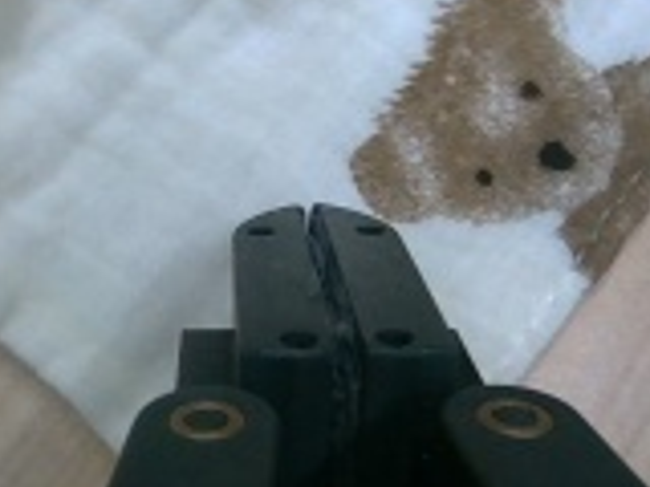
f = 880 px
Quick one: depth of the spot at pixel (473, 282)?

It's about 11.8 cm away.

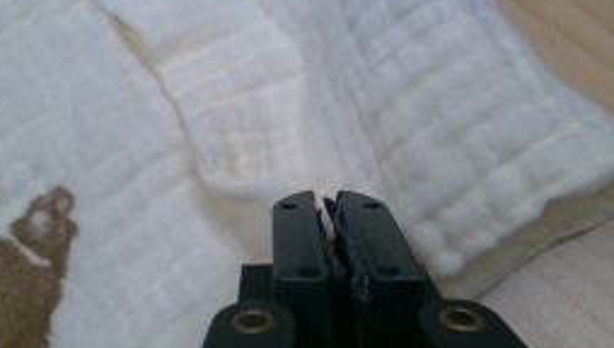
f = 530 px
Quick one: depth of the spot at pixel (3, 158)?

It's about 14.0 cm away.

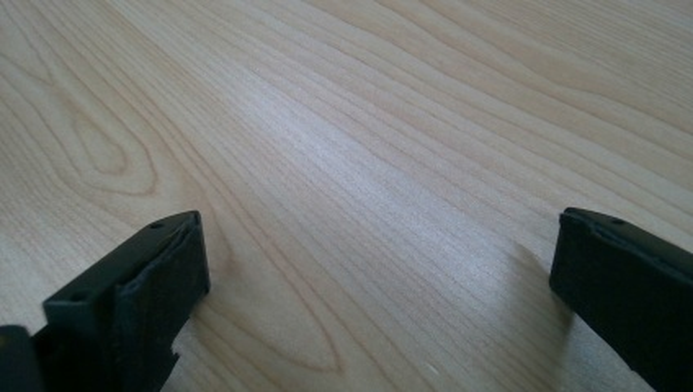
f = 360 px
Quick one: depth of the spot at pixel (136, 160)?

It's about 11.3 cm away.

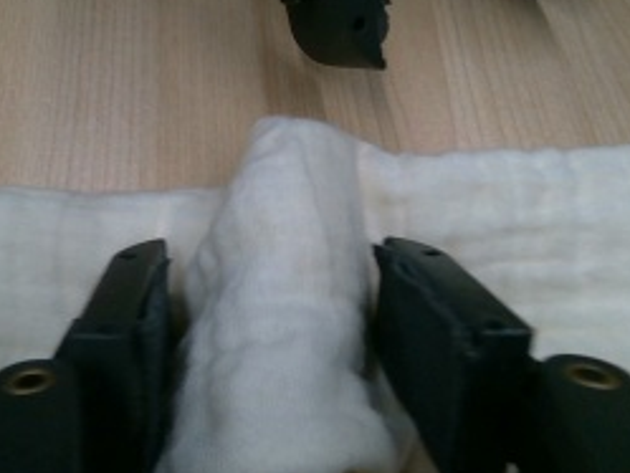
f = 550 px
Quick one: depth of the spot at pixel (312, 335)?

It's about 7.3 cm away.

